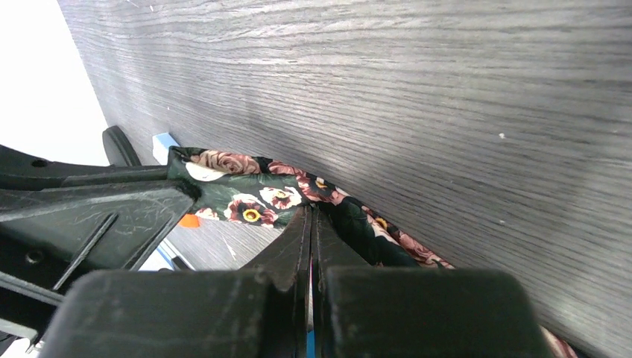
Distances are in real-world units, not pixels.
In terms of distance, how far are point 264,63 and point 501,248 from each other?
118 millimetres

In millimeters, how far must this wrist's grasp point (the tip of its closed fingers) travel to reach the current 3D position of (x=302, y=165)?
24

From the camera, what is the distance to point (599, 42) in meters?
0.064

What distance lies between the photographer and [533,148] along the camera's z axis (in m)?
0.079

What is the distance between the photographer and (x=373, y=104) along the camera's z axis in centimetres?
10.9

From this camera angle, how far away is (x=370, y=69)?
10.5cm

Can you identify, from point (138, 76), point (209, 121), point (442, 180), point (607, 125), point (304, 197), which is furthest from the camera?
point (138, 76)

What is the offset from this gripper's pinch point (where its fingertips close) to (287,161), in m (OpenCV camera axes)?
(-0.012, -0.026, 0.011)

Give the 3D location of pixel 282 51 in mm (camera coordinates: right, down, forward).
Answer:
(-14, -52, 131)

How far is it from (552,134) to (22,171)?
0.210m

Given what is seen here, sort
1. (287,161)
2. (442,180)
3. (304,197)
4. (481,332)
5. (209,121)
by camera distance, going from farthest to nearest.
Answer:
(209,121), (287,161), (304,197), (442,180), (481,332)

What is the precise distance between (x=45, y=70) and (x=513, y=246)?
0.600 metres

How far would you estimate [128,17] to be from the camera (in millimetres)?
239

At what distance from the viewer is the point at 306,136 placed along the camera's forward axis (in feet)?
0.465

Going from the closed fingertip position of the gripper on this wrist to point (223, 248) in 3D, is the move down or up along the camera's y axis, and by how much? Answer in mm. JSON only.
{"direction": "down", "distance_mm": 45}

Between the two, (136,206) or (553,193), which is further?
(136,206)

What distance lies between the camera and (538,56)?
2.81 inches

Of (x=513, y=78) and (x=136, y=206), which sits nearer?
(x=513, y=78)

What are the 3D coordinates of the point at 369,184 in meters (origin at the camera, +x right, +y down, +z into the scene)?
(0.020, 0.002, 0.126)

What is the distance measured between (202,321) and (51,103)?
598 mm

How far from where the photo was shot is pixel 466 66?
0.272 feet

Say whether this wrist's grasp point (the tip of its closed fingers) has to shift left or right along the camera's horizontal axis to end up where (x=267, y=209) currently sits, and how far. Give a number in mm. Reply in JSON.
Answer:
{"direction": "left", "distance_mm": 19}

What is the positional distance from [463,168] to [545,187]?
0.069 ft

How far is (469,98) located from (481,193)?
2.8cm

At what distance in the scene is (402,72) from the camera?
9.7 cm

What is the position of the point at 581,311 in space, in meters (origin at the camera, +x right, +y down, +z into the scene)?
(0.071, 0.035, 0.086)

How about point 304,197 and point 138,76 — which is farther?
point 138,76
